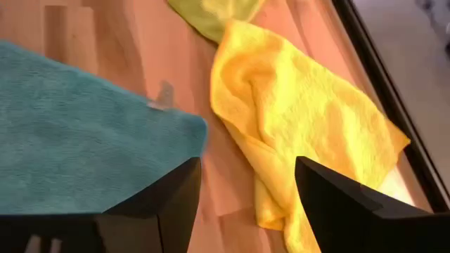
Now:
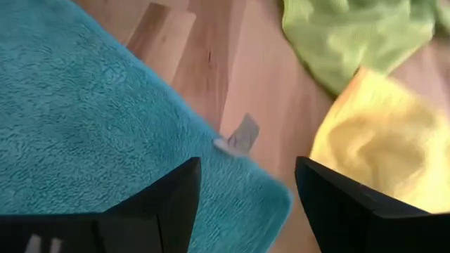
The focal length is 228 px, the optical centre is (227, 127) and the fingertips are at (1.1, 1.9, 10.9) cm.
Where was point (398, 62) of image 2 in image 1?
[258, 6]
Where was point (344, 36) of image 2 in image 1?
out of view
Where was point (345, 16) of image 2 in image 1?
out of view
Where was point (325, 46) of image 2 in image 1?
[204, 9]
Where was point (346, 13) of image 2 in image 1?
out of view
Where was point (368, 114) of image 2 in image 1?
[241, 52]
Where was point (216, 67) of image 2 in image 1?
[127, 49]
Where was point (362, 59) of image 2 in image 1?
[233, 11]
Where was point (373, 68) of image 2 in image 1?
[241, 15]
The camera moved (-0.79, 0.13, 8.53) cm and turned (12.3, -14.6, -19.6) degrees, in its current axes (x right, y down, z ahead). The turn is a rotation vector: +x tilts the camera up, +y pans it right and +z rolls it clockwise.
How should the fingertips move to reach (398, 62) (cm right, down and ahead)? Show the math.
Match in image 1: (258, 6)
Lens distortion: small
Without the rotation = (258, 6) rotated by (-12.3, 14.6, 19.6) degrees = (347, 82)
Parallax in x = 347 - 398 = -51 px
Pixels from centre = 347 - 227 = 120 px
Depth = (focal length * move right - pixels from centre * move ahead) / parallax = (228 * (-0.79) - 120 * 8.53) / (-51) = (-180.12 - 1023.6) / (-51) = -1203.72 / (-51) = 23.6 cm
Right of the camera ~ 17.9 cm
Down from the camera ~ -6.8 cm
Offset = (right, down, depth) - fingertips = (17.9, -6.8, 23.6) - (1.1, 1.9, 10.9) = (16.8, -8.7, 12.7) cm
Between the fingers? no
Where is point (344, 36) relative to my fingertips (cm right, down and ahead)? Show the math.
Match in image 1: out of view, so can't triangulate
Depth ~ 22.1 cm
Right of the camera ~ 11.5 cm
Down from the camera ~ -8.9 cm
Offset = (right, down, depth) - fingertips = (11.5, -8.9, 22.1) - (1.1, 1.9, 10.9) = (10.4, -10.8, 11.2) cm
Between the fingers? no
